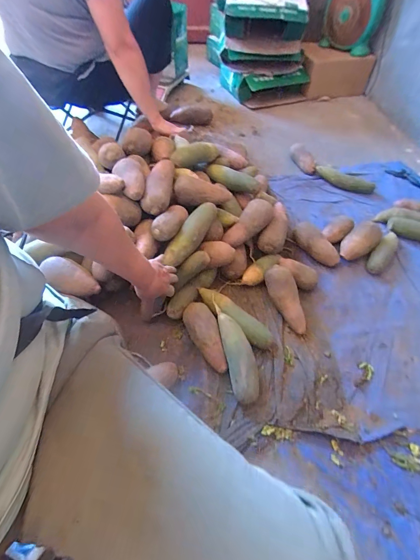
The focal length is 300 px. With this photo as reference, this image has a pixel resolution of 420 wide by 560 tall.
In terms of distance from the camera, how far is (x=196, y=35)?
4.788ft

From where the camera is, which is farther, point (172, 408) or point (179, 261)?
point (179, 261)

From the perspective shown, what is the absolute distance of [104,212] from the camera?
361 millimetres

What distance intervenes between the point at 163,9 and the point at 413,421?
138.0 cm

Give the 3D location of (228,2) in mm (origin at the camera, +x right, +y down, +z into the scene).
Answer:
(69, -1080, 1027)

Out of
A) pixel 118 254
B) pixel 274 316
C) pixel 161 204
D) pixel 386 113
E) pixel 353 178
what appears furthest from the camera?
pixel 386 113

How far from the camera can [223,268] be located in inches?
30.53

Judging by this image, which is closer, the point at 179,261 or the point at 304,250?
the point at 179,261

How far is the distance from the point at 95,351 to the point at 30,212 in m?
0.185

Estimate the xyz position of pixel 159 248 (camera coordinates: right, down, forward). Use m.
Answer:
(-0.119, -0.077, 0.693)

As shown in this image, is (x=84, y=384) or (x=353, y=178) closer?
(x=84, y=384)

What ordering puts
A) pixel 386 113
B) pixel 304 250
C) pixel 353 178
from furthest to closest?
pixel 386 113 → pixel 353 178 → pixel 304 250

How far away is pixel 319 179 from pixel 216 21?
3.253ft

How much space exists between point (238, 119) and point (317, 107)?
41.2 cm

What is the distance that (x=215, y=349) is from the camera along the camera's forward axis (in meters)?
0.679

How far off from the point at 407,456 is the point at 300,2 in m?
1.416

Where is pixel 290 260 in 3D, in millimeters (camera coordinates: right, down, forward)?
(216, -57, 804)

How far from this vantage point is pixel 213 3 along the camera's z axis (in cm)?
121.1

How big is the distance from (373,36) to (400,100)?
0.332 meters

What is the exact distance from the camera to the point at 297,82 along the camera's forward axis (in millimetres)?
1266

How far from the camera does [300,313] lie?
2.357 feet

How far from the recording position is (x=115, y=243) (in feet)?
1.323

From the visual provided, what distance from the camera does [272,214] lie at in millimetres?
805
